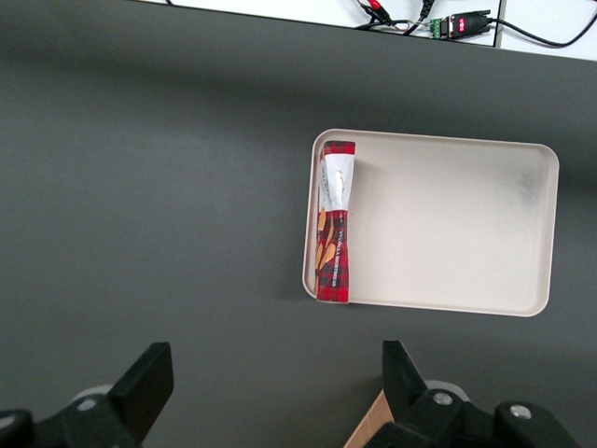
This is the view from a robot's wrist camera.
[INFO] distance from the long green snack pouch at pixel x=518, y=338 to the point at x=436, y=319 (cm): Not in view
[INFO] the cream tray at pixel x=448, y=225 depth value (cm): 56
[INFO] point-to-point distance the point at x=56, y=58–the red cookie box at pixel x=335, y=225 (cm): 53
